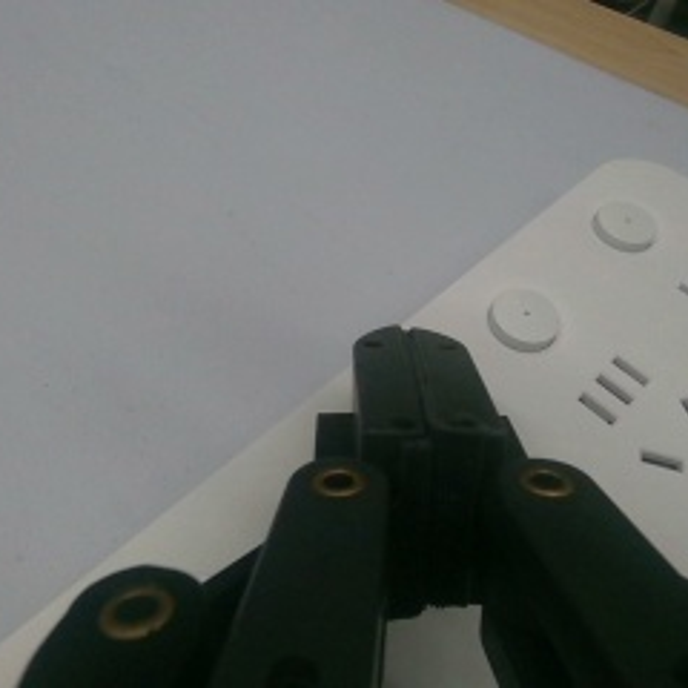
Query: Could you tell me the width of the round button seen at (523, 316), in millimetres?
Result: 15 millimetres
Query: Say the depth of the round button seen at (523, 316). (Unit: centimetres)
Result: 12.6 centimetres
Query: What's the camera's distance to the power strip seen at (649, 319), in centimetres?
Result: 13.2 centimetres
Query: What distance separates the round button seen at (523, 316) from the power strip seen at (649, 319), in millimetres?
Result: 30 millimetres
